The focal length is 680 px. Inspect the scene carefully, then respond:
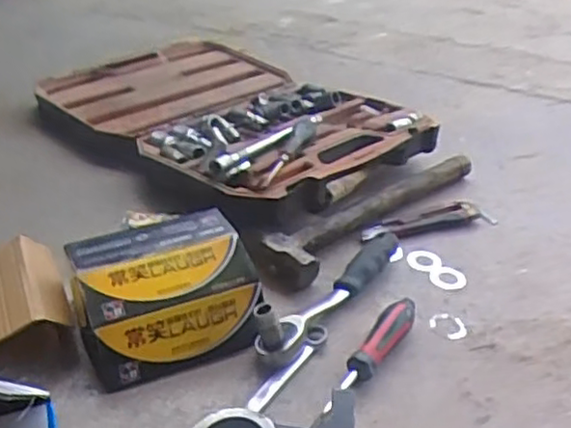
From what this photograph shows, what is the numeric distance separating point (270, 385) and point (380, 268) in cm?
20.9

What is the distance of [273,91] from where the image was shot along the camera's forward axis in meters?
1.097

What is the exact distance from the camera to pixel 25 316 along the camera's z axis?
641 millimetres

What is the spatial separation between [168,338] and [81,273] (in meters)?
0.113

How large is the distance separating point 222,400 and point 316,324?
12.9 centimetres

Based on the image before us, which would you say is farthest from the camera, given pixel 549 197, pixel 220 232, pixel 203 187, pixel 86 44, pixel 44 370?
pixel 86 44

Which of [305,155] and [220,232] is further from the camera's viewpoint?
[305,155]

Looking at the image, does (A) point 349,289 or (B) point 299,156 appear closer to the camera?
(A) point 349,289

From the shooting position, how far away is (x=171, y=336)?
0.652 m

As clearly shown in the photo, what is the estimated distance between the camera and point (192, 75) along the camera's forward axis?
3.873 feet

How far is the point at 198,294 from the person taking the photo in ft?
2.181

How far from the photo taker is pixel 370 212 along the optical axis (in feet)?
2.850

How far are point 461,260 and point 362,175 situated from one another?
0.579 ft

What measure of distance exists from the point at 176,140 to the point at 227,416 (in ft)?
2.166

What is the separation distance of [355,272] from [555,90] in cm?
77.6

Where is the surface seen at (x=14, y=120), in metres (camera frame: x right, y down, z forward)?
(-0.415, -0.143, 1.037)

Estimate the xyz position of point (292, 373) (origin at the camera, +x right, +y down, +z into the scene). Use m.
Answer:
(0.007, 0.155, 0.659)

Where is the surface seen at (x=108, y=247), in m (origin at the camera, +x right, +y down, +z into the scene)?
(-0.184, 0.035, 0.704)

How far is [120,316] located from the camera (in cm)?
63.4

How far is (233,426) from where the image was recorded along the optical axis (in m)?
0.319

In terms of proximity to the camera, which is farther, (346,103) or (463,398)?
(346,103)

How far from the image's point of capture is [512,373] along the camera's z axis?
68.0 cm

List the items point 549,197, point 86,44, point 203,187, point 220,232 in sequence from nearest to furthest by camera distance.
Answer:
1. point 220,232
2. point 203,187
3. point 549,197
4. point 86,44
